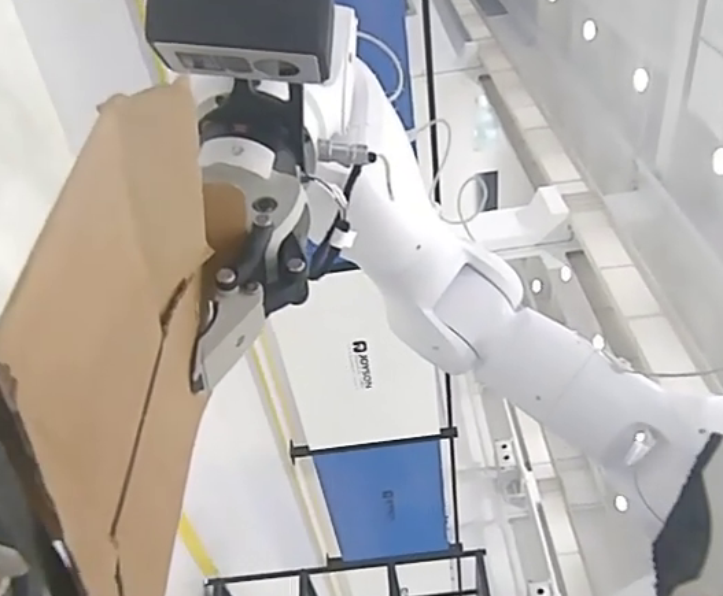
1. what is distance of the spot at pixel [650, 48] to the camera
Use meters. Number only.
5.78
2. what is distance of the spot at pixel [401, 55] to the camera
Use meters. Number only.
3.05
3. what is distance of the spot at pixel [671, 14] to the camera
Use meters. Number only.
5.48
4. what is distance of the spot at pixel [40, 21] to the camera
Use meters. Number only.
1.93
5. what is distance of the spot at pixel [416, 25] to the camera
Use meters. Number only.
3.22
6. what is distance of the spot at pixel [395, 440] to the camera
Use meters. Number only.
4.21
7. How far from the spot at pixel [395, 440] is the spot at pixel [369, 450] in meters? Number only.
0.18
8. What's the distance to the spot at pixel [369, 450] from the camera position in meters? Number only.
4.23
